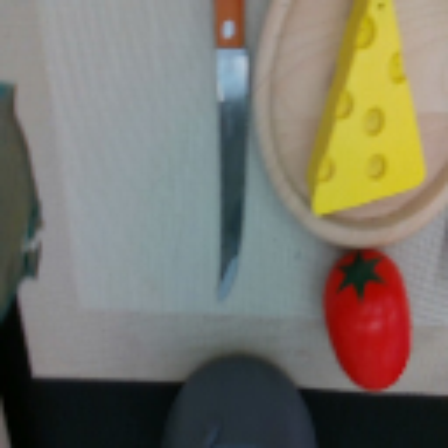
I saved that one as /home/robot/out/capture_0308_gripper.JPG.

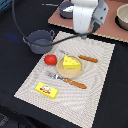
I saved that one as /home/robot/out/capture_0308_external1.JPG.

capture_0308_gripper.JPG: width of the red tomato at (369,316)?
4.5 cm.
